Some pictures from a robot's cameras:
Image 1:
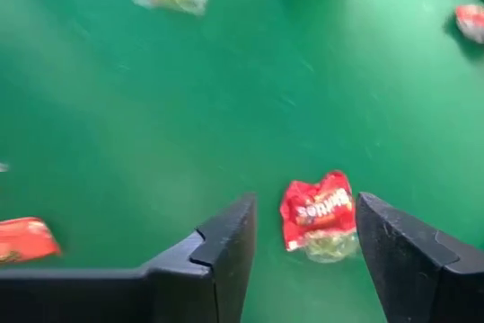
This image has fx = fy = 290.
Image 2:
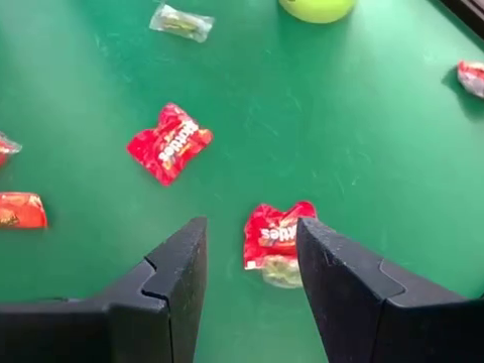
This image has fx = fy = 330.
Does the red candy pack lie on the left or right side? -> left
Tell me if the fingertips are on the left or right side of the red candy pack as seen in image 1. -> left
